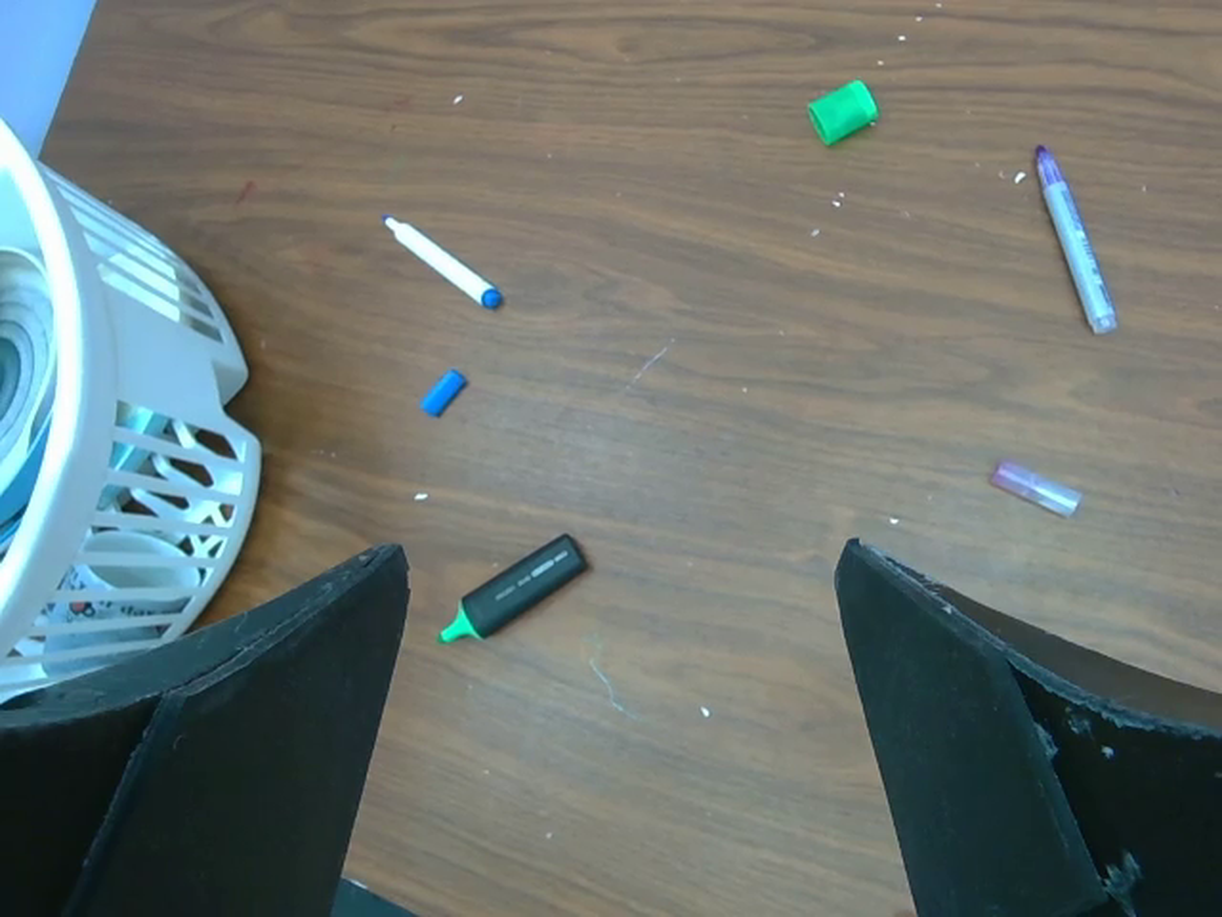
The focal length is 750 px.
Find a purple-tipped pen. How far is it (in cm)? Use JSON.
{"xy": [1016, 478], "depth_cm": 36.7}
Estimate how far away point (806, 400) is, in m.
0.408
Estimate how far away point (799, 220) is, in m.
0.426
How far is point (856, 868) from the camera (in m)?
0.363
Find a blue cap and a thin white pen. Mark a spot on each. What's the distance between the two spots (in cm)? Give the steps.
Blue cap: at (434, 402), depth ~ 46.5 cm
Thin white pen: at (409, 237), depth ~ 49.4 cm
Difference across the image ~ 11.4 cm
Depth difference = 49.4 - 46.5 = 2.9 cm
Total distance = sqrt(difference across the image**2 + depth difference**2) = sqrt(11.4**2 + 2.9**2) = 11.8 cm
